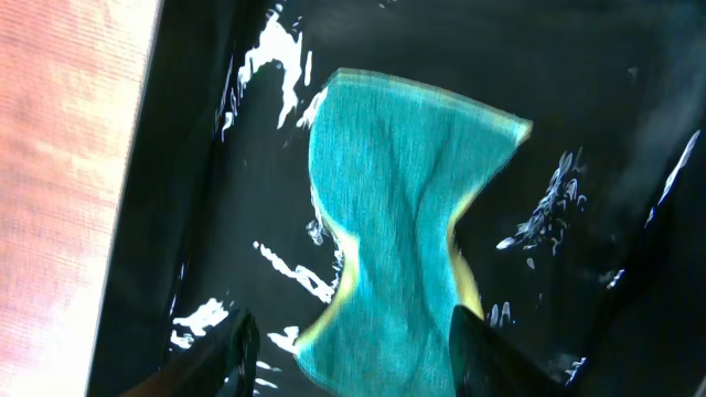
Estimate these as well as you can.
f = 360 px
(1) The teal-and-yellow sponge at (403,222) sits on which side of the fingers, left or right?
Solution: right
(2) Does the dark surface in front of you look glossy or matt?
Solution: It looks glossy, with bright white reflections scattered over it.
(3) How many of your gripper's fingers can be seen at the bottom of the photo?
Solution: Two of the gripper's fingers can be seen.
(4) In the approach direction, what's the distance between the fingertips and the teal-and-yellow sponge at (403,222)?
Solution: 0.024 metres
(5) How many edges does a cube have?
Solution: A cube has twelve edges.
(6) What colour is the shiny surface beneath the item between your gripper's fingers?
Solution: The shiny surface is black.
